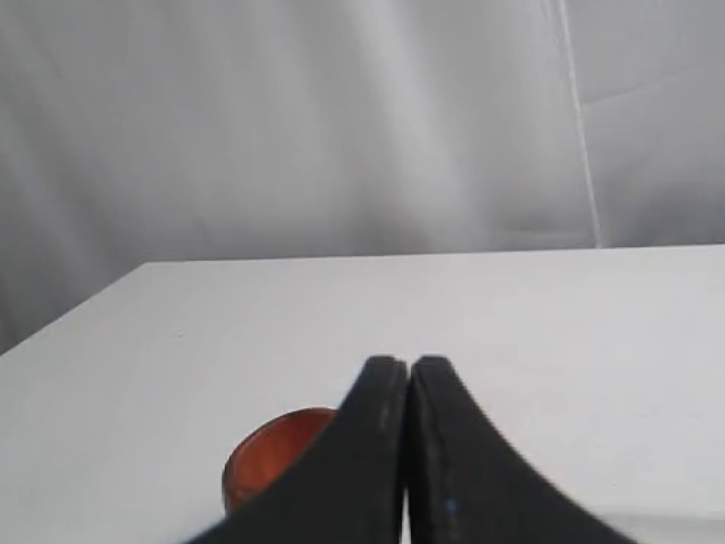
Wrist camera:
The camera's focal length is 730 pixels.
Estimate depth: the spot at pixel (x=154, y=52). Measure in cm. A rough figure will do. 108cm
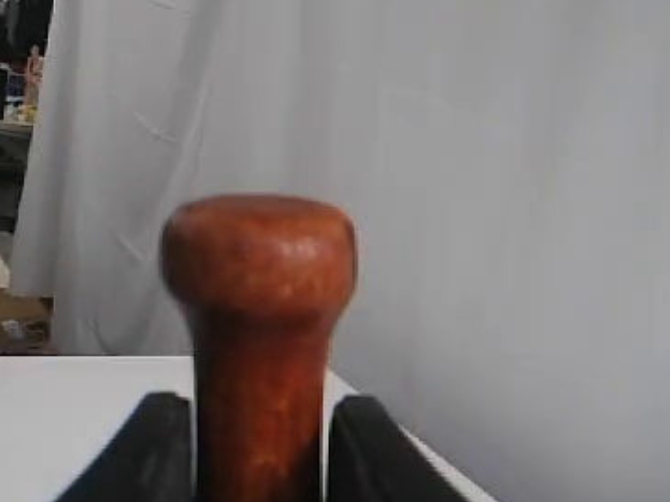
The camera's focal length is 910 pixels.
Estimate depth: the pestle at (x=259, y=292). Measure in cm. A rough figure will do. 10cm
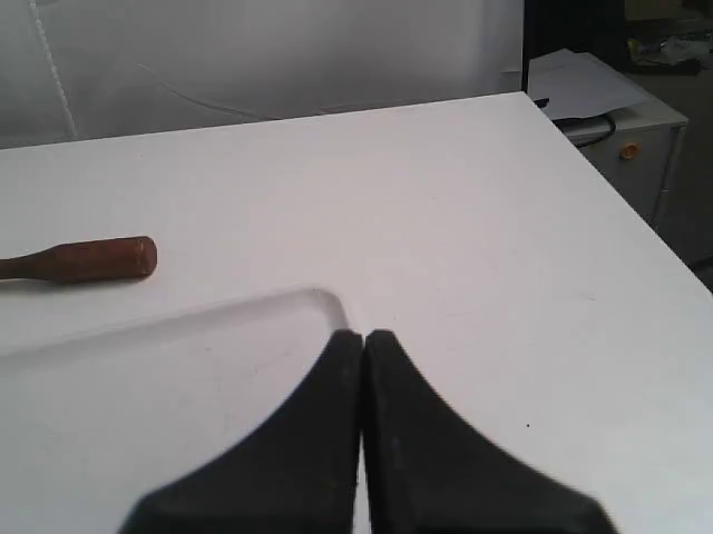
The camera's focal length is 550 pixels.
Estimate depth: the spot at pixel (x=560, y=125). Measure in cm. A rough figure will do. 102cm
